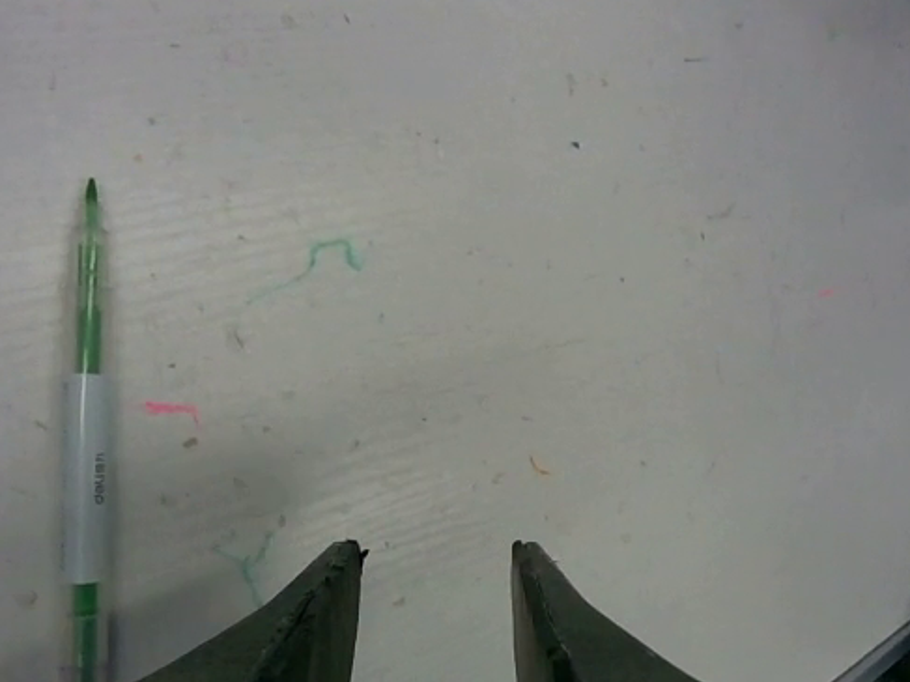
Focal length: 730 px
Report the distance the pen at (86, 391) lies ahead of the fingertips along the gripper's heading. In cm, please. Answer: 4.3cm.
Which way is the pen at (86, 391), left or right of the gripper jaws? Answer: Left.
